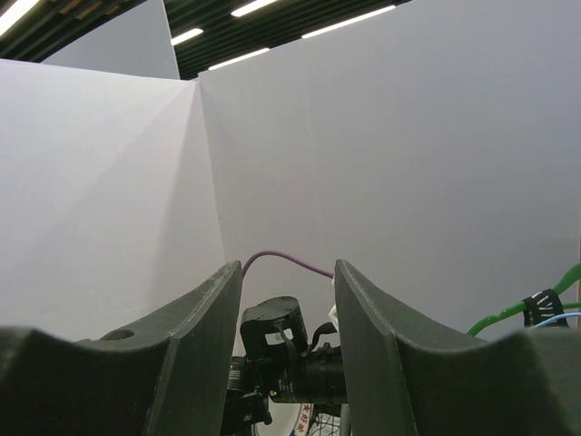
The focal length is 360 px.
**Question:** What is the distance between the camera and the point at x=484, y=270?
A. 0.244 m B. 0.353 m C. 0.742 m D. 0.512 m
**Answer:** C

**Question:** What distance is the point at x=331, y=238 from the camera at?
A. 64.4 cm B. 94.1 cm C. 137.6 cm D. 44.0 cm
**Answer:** B

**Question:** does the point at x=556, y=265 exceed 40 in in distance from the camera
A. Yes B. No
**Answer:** B

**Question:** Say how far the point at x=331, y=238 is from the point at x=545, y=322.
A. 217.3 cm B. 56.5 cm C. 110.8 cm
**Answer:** B

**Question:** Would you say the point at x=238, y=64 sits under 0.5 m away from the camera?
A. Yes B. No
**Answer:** B

